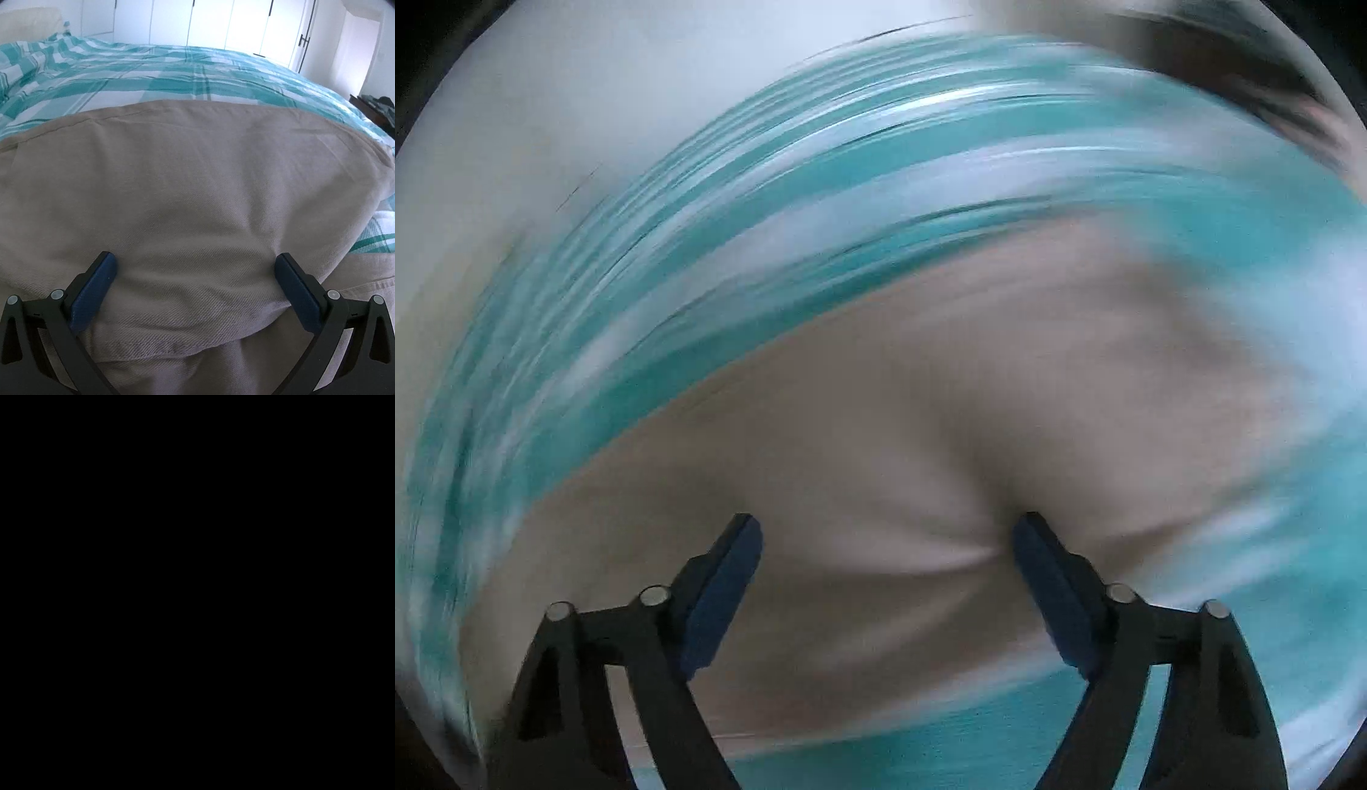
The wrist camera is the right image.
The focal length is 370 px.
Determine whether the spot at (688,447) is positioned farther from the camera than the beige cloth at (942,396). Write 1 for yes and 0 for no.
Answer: 1
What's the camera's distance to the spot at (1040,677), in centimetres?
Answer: 7.9 cm
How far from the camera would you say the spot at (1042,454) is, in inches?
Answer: 4.1 in
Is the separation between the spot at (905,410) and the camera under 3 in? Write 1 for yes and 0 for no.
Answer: 0
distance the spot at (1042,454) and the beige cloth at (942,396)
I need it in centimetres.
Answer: 3.8 cm
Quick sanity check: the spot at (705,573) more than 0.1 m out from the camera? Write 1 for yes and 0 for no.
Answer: 0
